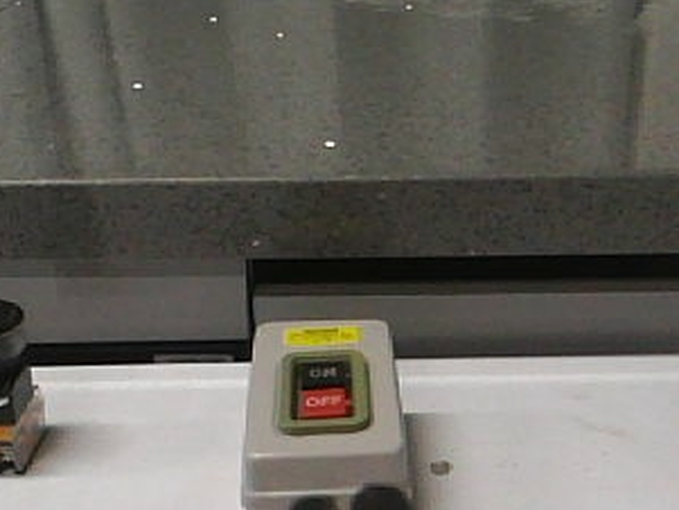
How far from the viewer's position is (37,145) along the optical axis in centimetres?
54.5

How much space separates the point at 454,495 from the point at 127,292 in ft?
0.623

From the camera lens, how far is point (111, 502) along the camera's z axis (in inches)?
17.11

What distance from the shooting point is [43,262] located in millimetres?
517

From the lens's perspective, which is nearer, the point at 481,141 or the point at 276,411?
the point at 276,411

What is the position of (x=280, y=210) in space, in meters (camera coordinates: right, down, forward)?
(-0.026, -0.020, 0.499)

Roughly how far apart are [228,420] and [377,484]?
12.4cm

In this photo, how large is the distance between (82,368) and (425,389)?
165 millimetres

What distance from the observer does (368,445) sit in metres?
0.381

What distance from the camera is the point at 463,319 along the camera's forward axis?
0.538m

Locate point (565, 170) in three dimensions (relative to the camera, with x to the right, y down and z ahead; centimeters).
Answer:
(10.1, -3.8, 50.0)

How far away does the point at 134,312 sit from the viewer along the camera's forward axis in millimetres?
535

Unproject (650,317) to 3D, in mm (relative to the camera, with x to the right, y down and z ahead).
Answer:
(150, 30, 536)

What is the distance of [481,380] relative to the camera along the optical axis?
1.700ft

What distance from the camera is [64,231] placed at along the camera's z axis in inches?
19.77

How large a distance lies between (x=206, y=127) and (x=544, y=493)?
0.256 m

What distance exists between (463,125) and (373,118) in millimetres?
49

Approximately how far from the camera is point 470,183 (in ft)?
1.615
